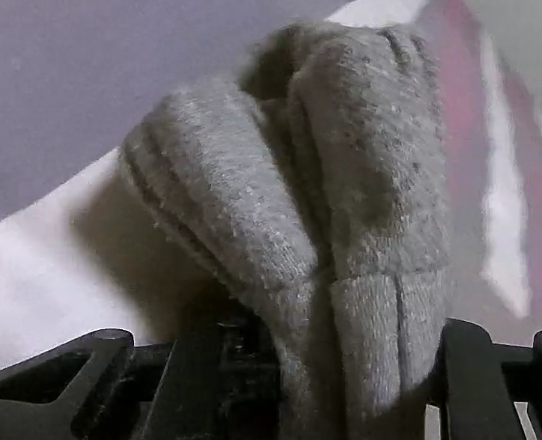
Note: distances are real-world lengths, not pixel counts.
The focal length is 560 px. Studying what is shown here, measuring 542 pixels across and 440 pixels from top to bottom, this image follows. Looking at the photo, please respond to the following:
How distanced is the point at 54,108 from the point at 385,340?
0.111 meters

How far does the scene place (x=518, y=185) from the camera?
52.5 centimetres

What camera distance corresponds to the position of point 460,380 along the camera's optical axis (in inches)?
3.22

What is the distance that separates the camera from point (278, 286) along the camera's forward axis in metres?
0.102

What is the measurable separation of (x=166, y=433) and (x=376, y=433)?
1.58 inches

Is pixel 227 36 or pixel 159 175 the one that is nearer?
pixel 159 175

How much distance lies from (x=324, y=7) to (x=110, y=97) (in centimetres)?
23.7

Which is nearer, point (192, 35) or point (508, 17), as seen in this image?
point (192, 35)

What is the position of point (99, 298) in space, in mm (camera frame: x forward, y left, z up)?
(134, 43, -20)

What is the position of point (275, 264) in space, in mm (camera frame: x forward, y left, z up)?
(102, -1, -8)

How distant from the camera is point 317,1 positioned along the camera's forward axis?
359 millimetres

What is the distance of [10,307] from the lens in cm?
11.4

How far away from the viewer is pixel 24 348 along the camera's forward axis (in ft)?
0.366

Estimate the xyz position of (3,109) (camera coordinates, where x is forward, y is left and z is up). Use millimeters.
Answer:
(135, 72, 27)

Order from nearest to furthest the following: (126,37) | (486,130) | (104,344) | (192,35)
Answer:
(104,344), (126,37), (192,35), (486,130)

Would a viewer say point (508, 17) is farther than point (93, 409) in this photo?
Yes

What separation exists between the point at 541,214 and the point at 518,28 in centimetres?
142.7

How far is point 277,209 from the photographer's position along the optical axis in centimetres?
10.6

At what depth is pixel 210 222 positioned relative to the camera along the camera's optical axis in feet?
0.352

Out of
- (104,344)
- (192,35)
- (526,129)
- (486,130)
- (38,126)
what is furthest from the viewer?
(526,129)

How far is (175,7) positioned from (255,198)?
14.8cm

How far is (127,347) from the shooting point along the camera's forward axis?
98 millimetres

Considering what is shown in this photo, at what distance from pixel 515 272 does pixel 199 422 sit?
35.3 cm
